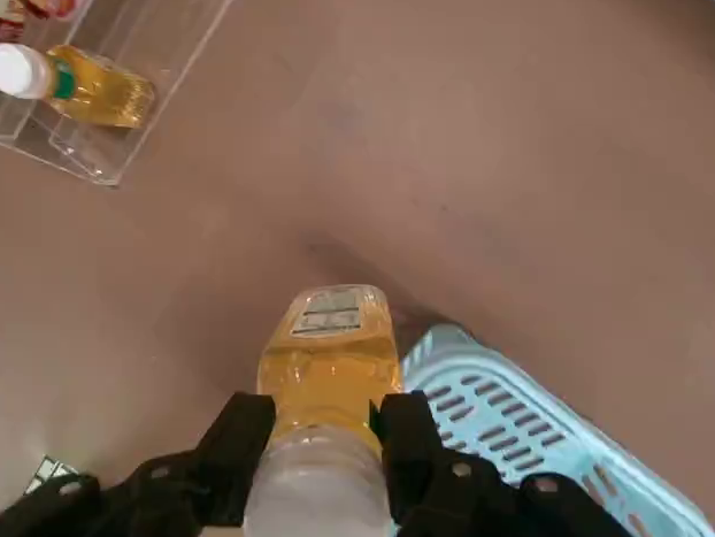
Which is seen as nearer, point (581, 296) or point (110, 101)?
point (110, 101)

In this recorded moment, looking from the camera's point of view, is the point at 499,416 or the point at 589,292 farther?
the point at 499,416

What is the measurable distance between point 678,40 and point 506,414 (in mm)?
451

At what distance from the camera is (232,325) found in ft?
1.843

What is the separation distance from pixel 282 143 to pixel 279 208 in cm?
7.5

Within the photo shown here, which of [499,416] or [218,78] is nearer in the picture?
[218,78]

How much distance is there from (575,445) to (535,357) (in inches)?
5.08

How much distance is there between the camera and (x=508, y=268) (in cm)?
51.7

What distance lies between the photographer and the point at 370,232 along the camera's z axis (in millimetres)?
522

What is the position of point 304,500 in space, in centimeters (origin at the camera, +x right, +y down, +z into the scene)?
(-1.3, 5.5, 10.3)

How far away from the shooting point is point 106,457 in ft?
2.031

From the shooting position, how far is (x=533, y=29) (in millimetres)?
463

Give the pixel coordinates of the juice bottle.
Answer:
(332,363)

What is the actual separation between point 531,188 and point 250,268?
342 mm

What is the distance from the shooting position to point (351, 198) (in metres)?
0.516

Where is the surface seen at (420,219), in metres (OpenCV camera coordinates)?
(0.072, -0.057, 0.514)

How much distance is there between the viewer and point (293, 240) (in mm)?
532

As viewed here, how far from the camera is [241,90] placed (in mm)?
501
